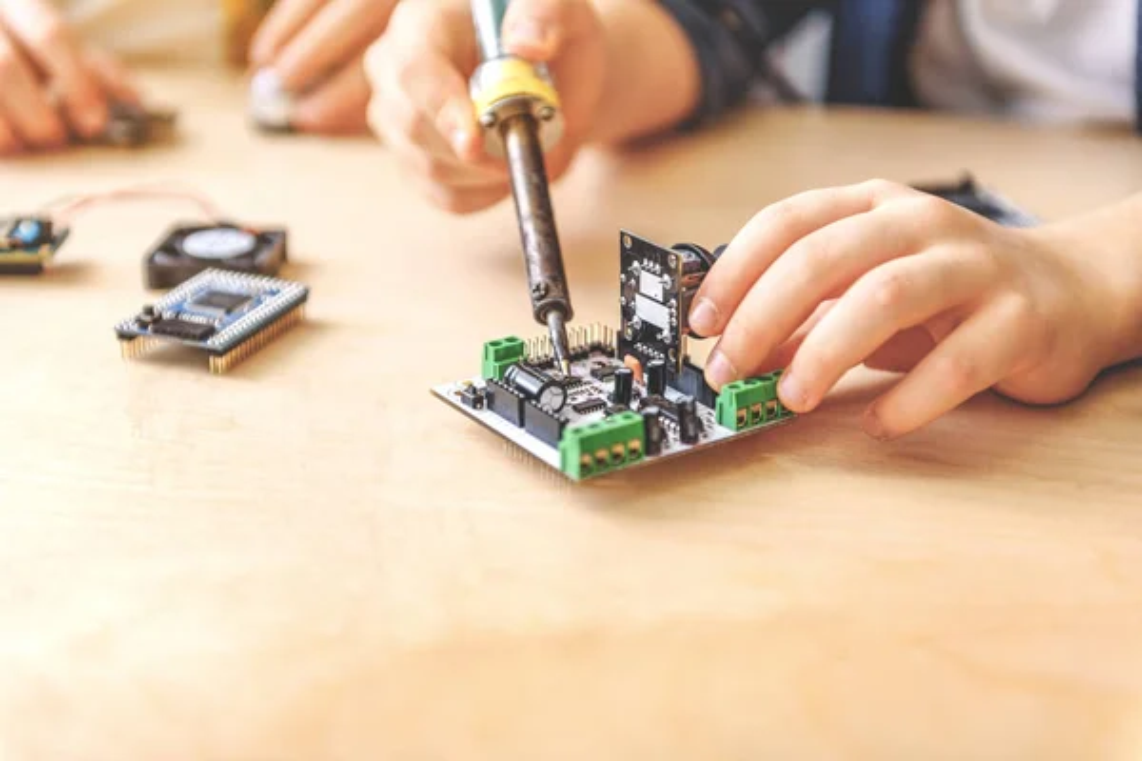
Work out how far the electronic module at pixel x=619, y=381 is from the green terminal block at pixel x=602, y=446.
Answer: 25 mm.
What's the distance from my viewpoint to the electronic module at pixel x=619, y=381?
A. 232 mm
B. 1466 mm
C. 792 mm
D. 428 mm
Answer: D
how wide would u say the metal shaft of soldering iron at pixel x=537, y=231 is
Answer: 9 mm.
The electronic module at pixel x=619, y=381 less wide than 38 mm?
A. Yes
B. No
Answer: B
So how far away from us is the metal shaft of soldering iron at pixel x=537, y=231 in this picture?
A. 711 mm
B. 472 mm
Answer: B
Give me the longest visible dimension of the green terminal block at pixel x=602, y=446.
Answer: 19 mm.
